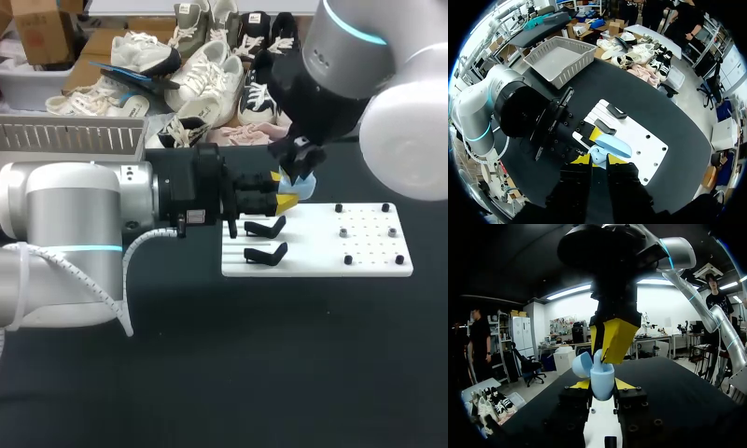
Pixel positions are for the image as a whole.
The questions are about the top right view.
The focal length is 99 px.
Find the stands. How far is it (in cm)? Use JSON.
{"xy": [615, 112], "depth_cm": 29.7}
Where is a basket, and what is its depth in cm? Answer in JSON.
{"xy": [569, 70], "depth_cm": 33.3}
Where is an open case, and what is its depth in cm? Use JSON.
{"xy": [606, 148], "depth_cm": 11.4}
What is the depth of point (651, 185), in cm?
24.6
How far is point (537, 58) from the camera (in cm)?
42.7
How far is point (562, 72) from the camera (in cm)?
29.9
